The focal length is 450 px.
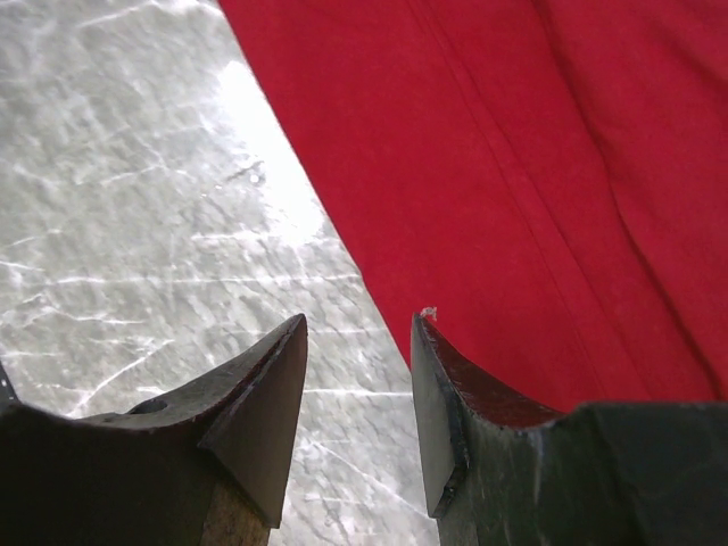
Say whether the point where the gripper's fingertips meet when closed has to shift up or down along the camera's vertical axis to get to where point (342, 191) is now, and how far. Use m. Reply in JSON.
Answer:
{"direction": "up", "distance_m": 0.066}

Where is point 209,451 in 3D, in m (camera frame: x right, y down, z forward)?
(-0.024, 0.026, 0.065)

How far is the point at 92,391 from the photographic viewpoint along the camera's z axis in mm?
328

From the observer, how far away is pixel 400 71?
0.253 meters

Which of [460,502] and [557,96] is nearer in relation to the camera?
[460,502]

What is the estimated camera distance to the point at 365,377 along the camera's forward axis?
0.927 feet

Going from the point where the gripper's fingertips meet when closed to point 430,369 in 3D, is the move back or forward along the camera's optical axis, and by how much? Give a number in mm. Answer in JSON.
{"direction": "back", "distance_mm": 50}

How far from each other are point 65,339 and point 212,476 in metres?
0.333

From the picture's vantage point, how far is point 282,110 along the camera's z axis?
273 millimetres

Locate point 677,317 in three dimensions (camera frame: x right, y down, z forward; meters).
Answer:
(0.166, 0.026, 0.241)

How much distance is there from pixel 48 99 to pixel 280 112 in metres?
0.177

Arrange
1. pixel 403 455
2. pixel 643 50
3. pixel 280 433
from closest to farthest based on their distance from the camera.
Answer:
pixel 280 433
pixel 643 50
pixel 403 455

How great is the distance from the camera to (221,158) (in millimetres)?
288

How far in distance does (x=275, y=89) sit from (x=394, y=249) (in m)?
0.122

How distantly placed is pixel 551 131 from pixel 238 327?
0.226 m

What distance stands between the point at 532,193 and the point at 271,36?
0.181 m

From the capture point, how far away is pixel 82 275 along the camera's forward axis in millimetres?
319

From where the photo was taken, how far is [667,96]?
0.745 ft

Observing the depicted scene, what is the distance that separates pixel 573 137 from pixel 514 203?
0.153 ft

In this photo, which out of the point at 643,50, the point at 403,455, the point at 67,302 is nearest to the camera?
the point at 643,50

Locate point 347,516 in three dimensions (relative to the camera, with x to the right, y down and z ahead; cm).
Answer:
(-1.7, 16.4, 29.5)

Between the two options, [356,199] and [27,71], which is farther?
[27,71]

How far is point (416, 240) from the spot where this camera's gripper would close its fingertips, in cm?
12.4

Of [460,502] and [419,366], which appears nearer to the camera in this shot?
[460,502]

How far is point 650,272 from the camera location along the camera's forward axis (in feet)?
0.793

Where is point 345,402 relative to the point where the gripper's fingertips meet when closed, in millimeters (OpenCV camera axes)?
(-13, 66, 138)

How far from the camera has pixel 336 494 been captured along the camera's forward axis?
295 mm
